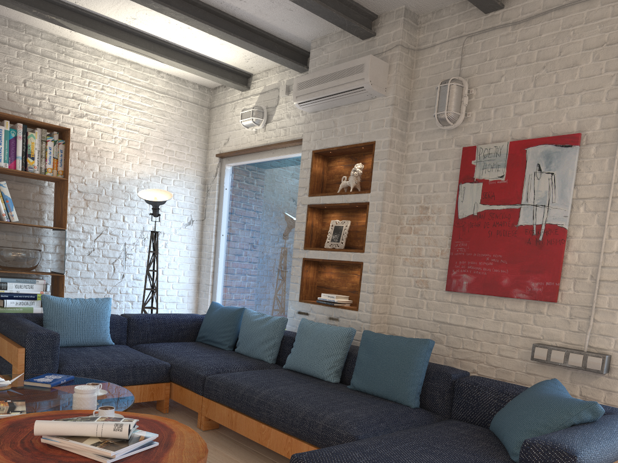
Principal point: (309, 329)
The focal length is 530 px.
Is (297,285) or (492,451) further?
(297,285)

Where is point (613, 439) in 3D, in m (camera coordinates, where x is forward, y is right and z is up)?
(2.05, 1.19, -0.43)

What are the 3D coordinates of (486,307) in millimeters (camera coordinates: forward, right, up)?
(3391, 1146, 140)

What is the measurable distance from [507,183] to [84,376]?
298 centimetres

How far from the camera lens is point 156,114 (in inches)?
213

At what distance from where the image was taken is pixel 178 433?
220 cm

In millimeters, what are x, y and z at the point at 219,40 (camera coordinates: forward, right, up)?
(4488, -764, 2471)

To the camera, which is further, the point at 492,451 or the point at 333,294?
the point at 333,294

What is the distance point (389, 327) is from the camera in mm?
3977

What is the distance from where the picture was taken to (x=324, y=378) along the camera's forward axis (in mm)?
3571

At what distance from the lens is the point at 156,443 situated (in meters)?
2.01

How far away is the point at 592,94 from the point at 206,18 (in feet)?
9.03

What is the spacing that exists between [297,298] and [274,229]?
100 cm

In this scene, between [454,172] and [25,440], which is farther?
[454,172]

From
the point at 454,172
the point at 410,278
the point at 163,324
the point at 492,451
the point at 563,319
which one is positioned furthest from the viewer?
the point at 163,324

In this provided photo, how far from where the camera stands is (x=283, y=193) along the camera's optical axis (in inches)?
198

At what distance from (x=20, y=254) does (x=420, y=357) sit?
3.42 metres

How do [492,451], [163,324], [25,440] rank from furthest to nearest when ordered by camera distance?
[163,324] > [492,451] > [25,440]

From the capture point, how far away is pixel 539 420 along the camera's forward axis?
2301 mm

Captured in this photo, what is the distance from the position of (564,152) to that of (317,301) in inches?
81.1

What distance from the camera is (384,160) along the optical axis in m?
3.78

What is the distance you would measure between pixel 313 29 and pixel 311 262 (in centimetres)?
182

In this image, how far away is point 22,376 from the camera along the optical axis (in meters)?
3.03
